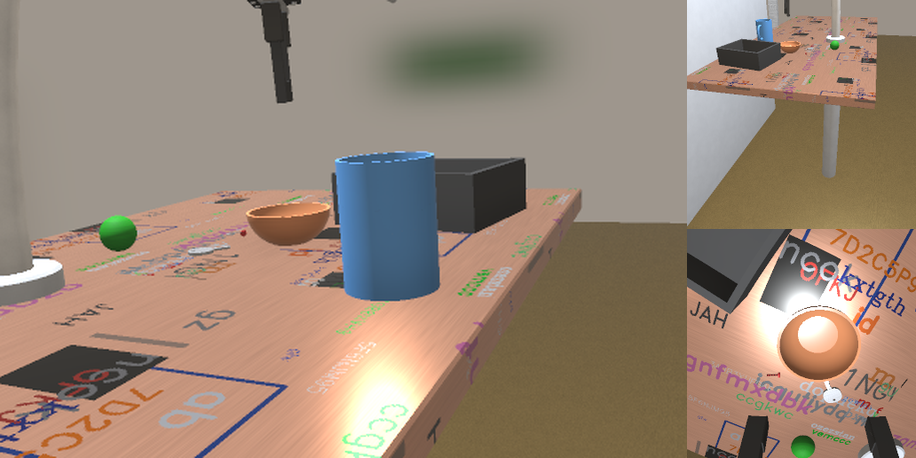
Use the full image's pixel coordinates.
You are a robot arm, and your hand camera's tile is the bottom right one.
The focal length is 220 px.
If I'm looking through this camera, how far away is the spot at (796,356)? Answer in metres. Roughly 0.270 metres from the viewpoint.
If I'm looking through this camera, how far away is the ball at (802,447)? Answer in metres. Roughly 0.322 metres from the viewpoint.
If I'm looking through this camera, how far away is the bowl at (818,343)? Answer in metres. Roughly 0.273 metres from the viewpoint.
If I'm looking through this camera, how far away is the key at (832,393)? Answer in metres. Roughly 0.308 metres from the viewpoint.
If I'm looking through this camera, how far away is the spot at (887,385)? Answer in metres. Roughly 0.304 metres from the viewpoint.
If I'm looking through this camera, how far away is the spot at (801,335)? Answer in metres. Roughly 0.268 metres from the viewpoint.
